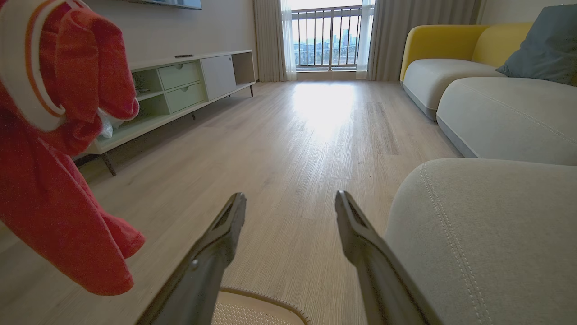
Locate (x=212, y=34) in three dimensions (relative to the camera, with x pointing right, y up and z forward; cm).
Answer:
(-78.5, 132.6, 229.1)

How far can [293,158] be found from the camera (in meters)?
1.240

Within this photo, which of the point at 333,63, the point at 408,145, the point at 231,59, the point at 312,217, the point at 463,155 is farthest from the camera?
the point at 333,63

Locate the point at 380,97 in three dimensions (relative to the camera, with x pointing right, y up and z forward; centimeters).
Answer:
(94.4, 66.1, 227.3)

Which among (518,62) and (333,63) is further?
(333,63)

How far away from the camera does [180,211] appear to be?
901mm

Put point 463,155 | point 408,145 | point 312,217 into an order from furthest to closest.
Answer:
point 408,145
point 463,155
point 312,217

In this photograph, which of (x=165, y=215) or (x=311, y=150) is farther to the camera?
(x=311, y=150)

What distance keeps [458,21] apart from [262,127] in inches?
113.22

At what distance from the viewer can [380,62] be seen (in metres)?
3.061

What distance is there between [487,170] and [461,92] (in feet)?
3.313

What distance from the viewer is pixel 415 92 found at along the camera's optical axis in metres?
1.855

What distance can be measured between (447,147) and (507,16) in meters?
1.955

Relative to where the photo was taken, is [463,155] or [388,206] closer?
[388,206]

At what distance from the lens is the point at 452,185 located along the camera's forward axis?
37.0 cm

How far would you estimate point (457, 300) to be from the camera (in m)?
0.234

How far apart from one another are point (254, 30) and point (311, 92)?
1.416 meters

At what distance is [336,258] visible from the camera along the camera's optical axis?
0.666 m

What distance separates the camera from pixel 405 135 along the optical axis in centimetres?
141.2

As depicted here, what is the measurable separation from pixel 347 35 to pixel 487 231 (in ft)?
11.489

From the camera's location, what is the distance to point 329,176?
1059mm

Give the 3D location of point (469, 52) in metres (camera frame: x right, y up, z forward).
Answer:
(1.720, 1.045, 2.057)

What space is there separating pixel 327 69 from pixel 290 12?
93.7cm
